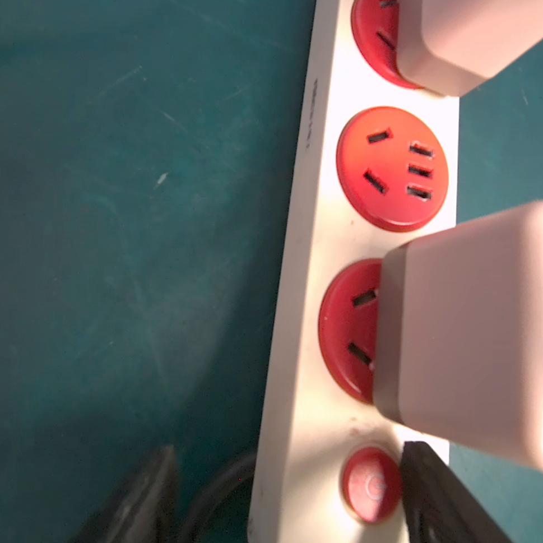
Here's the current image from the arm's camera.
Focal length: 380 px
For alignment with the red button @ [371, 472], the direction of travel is right.
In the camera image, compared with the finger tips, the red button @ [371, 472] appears lower.
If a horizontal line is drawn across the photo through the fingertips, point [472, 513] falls below it.
